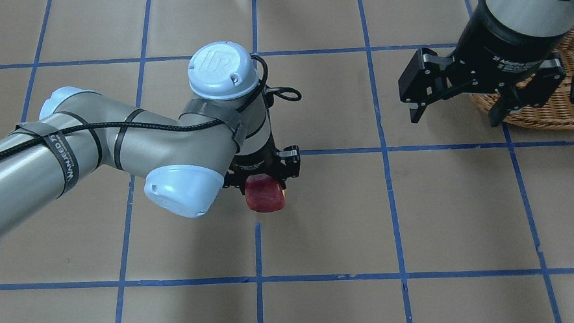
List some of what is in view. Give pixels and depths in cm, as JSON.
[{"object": "red apple", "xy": [263, 193], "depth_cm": 75.3}]
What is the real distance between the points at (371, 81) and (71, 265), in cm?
68.3
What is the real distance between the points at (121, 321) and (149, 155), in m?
0.410
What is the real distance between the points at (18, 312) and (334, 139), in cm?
65.1
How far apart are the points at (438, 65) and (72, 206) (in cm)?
68.6
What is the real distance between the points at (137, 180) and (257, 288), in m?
0.306
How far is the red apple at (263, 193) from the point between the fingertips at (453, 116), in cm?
32.3
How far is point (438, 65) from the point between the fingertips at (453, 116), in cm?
10.7
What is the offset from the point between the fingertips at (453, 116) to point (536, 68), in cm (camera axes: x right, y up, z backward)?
1.6, 3.0, 13.0
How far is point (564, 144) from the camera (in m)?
0.858
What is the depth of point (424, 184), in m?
0.838
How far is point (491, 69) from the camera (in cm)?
41.1
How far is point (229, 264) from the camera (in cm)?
79.9
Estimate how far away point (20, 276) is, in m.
0.808
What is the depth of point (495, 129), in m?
0.874
